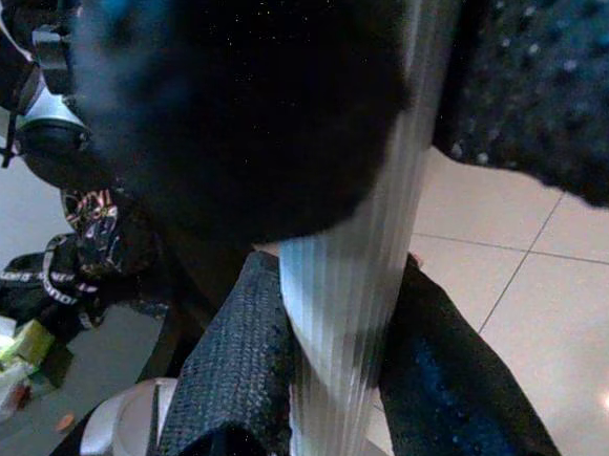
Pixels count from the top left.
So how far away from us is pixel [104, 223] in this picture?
Looks like 88.2cm.

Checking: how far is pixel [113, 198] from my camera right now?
90.1cm from the camera.

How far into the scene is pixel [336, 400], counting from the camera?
I'd say 8.1cm.

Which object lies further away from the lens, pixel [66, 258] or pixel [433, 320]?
Pixel [66, 258] is more distant.

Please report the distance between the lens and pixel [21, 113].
I'd say 27.9cm.

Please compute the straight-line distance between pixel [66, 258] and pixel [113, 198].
Roughly 17.9cm.

